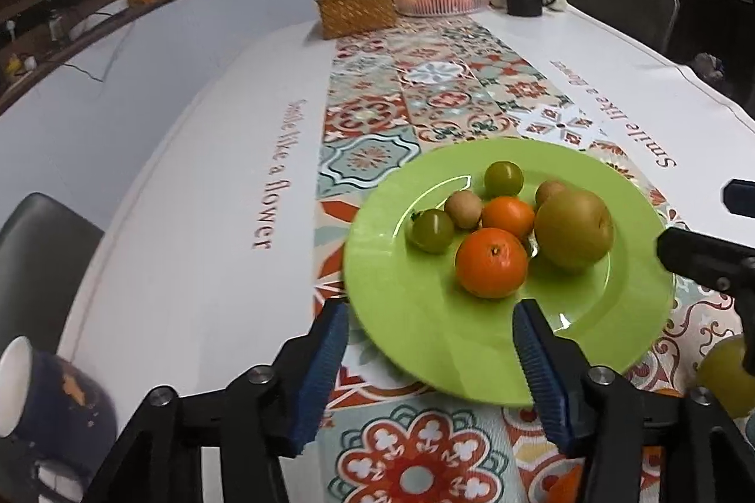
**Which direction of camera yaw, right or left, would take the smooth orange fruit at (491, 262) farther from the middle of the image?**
Left.

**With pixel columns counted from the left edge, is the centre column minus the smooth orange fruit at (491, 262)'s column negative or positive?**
Negative.

